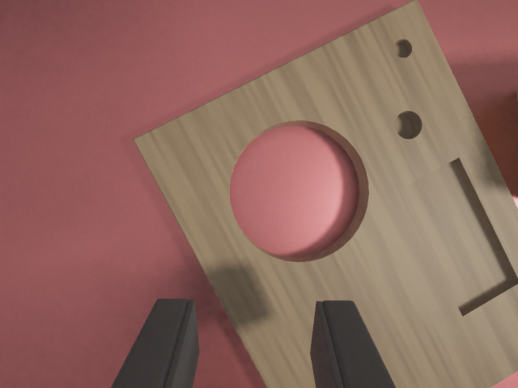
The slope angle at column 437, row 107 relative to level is 0 degrees.
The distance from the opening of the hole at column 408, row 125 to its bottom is 0.6 cm.
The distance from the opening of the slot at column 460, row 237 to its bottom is 0.3 cm.
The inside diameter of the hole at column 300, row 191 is 4.8 cm.
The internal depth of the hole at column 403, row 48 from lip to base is 0.4 cm.
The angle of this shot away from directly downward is 5 degrees.
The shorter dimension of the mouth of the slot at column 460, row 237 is 2.5 cm.
